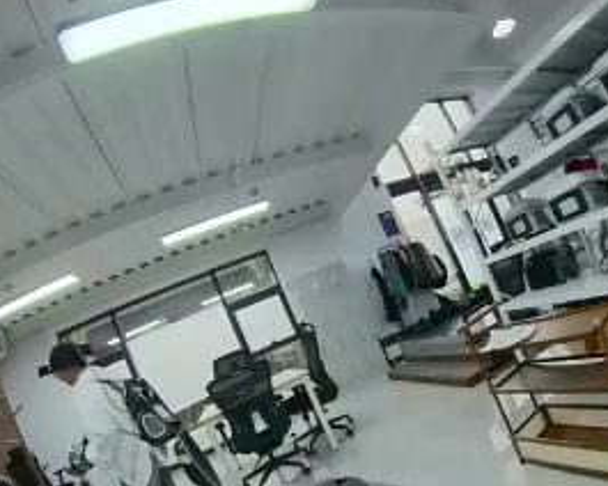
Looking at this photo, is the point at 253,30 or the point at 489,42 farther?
the point at 489,42

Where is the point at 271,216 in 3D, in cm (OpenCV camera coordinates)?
(-50.0, -41.2, 547.1)

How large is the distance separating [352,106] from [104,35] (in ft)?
8.07

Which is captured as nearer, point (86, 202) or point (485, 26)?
point (485, 26)

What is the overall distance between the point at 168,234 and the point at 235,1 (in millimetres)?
2526

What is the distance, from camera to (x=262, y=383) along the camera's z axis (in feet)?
8.47

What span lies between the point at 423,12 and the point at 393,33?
1.327ft

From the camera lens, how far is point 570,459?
1.06 meters

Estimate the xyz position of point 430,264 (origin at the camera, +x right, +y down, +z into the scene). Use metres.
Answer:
(2.025, 0.314, 5.372)

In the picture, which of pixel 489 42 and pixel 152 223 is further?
pixel 489 42

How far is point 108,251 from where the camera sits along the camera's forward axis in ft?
13.15

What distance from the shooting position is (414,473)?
1.73 meters

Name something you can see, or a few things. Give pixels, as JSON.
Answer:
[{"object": "wooden rack", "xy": [586, 395]}]

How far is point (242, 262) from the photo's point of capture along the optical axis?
5.54m

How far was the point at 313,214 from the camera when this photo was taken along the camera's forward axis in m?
5.71

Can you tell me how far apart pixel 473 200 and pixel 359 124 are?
1.89 metres

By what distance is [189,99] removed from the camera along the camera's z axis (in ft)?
8.02

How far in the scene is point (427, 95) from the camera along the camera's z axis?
9.947 feet
